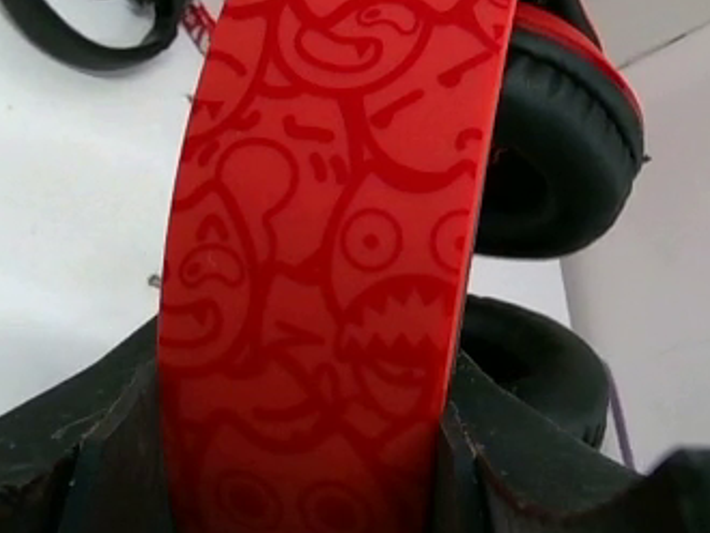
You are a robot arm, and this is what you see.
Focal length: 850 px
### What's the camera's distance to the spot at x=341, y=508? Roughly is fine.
106 millimetres

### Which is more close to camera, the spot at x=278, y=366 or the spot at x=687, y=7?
the spot at x=278, y=366

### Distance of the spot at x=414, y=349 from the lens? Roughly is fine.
97 millimetres

